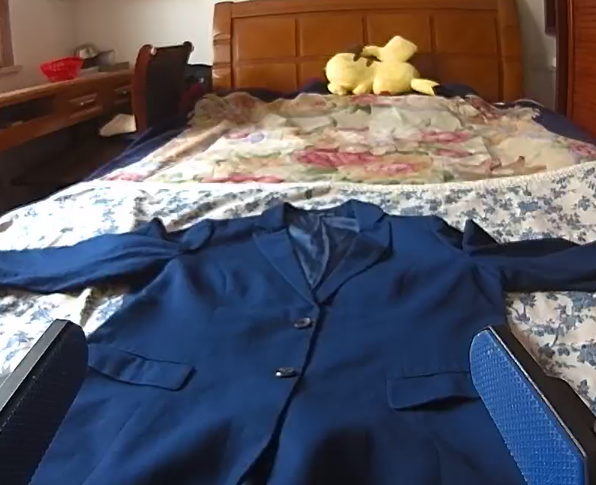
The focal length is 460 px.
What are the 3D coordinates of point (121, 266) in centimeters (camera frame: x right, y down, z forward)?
(-25.2, 3.9, 63.1)

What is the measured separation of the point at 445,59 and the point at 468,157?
0.98 meters

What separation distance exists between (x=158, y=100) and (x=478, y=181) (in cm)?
120.5

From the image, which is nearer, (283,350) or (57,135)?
(283,350)

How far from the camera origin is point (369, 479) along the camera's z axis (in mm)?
291

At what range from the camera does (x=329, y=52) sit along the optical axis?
1.99 metres

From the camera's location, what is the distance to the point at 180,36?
2183 mm

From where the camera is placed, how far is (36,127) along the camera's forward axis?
1.52m

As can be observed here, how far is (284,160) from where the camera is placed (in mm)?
1242

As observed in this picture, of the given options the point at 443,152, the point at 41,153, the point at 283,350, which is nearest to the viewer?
the point at 283,350

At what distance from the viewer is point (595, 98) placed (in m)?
1.32

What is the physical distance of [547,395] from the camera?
3.15 inches

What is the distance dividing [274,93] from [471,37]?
3.112 ft

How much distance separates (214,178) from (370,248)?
0.55 meters

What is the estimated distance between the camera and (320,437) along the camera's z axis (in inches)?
12.27

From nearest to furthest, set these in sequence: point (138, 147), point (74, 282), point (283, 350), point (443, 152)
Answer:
point (283, 350) < point (74, 282) < point (443, 152) < point (138, 147)

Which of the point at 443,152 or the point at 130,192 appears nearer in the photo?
the point at 130,192

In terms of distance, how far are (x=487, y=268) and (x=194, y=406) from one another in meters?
0.40

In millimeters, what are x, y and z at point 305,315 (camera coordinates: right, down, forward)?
(9, 87, 546)

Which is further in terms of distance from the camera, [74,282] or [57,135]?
[57,135]

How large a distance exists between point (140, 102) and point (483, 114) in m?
1.28

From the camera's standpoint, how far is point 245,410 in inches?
14.31

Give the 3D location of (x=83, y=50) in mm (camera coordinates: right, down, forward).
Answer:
(-1171, -1021, 2168)
